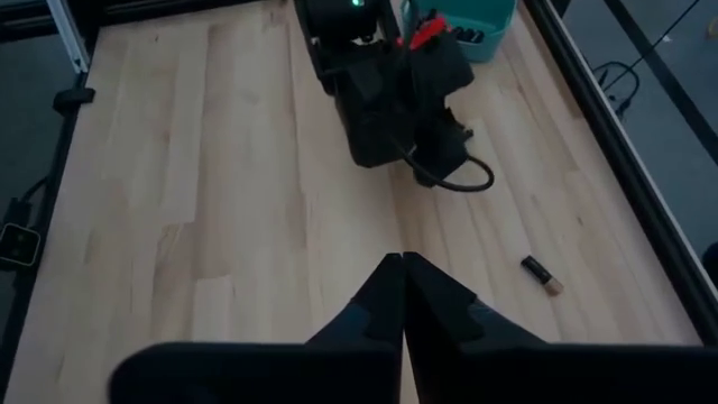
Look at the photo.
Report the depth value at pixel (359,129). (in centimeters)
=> 30 cm.
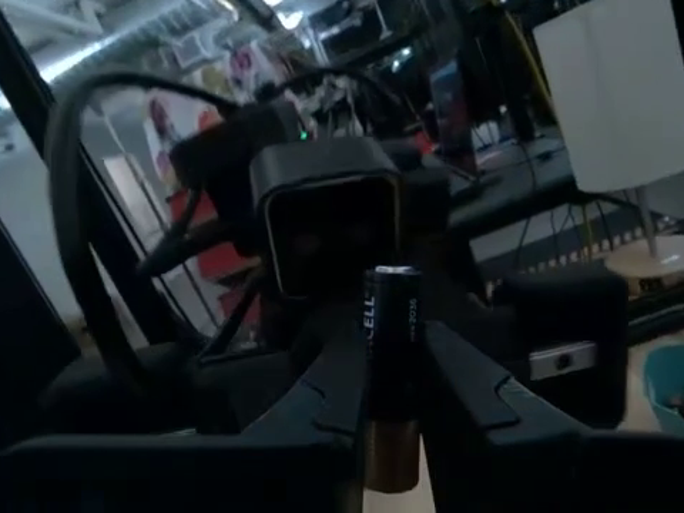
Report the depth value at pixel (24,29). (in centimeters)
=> 318 cm.
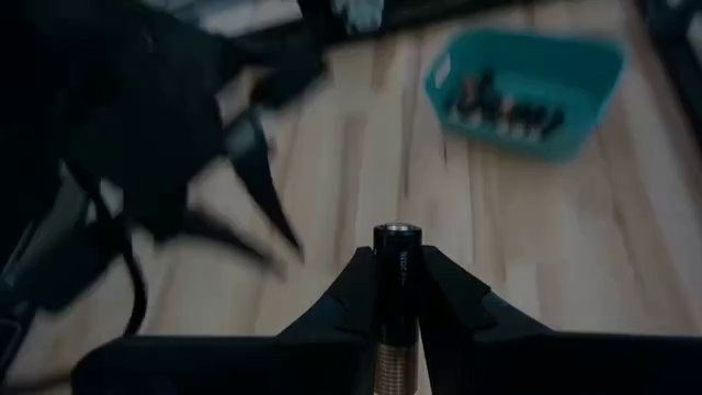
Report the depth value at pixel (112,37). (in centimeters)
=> 16 cm.
